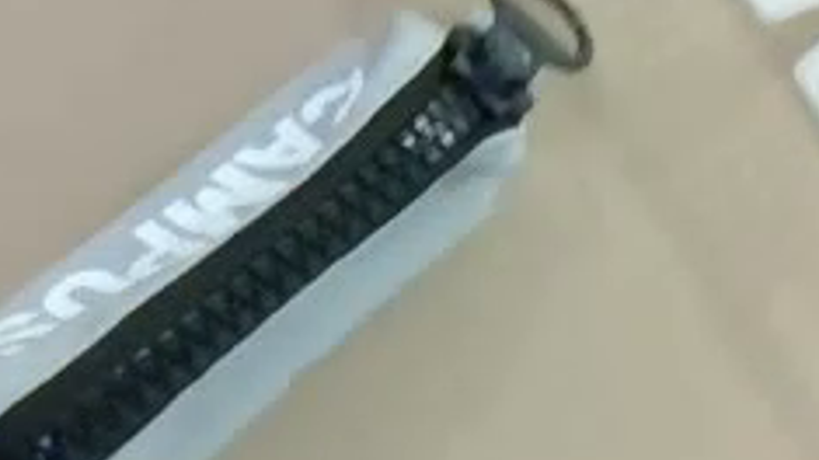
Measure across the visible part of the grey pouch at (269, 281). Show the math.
True span ≈ 7.4 cm
Opposite edges: (175, 178), (331, 348)
Span in the image = sqrt((331 - 175)^2 + (348 - 178)^2) = 231 px
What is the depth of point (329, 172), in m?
0.333
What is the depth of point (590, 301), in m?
0.459
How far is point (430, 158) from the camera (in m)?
0.339
